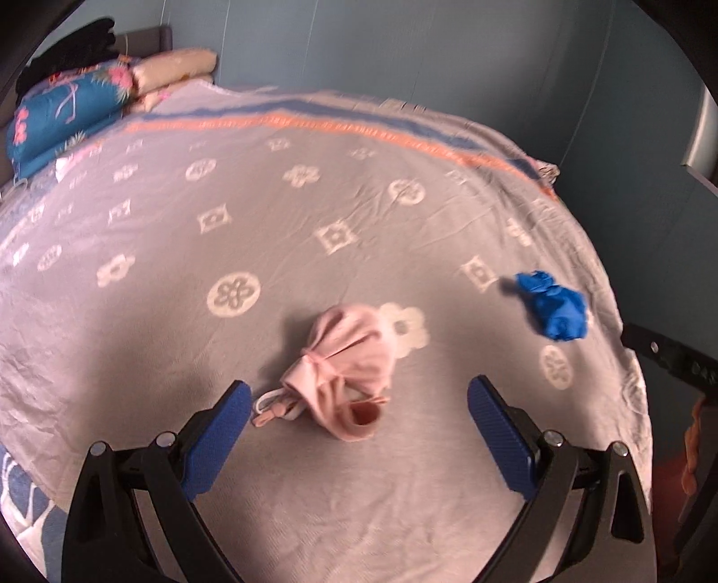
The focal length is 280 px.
The estimated depth of the bed near (180,292) from the camera is 19.7 cm.
The picture puts the surface at (542,355) at a depth of 21.4 cm.
The estimated depth of the surface at (503,416) from the camera is 7.8 cm.
From the camera's viewpoint, the closer of the surface at (324,89) and the surface at (507,264) is the surface at (507,264).
From where the picture was taken, the surface at (379,532) is about 11.5 cm away.
In camera coordinates, the surface at (400,308) has a depth of 22.2 cm.
